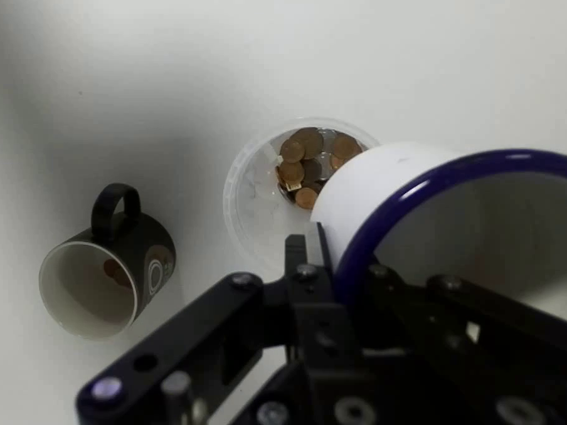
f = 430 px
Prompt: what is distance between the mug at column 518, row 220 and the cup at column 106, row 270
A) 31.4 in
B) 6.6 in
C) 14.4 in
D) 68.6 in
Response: C)

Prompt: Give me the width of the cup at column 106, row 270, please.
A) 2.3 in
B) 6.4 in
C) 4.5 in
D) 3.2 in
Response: D)

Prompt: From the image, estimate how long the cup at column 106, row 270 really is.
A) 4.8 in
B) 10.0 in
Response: A)

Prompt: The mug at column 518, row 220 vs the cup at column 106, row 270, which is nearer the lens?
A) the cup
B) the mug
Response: B)

